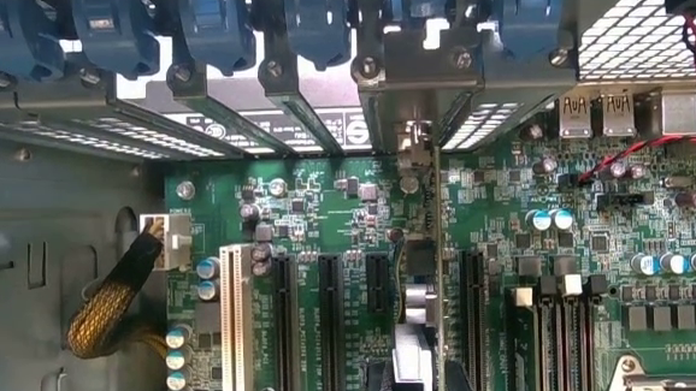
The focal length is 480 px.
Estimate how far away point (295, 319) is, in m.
0.210
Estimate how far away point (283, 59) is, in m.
0.102
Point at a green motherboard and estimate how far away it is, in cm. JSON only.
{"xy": [595, 303], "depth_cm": 20.6}
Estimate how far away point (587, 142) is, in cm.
20.9
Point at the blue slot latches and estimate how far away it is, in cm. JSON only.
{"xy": [319, 19], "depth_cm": 8.9}
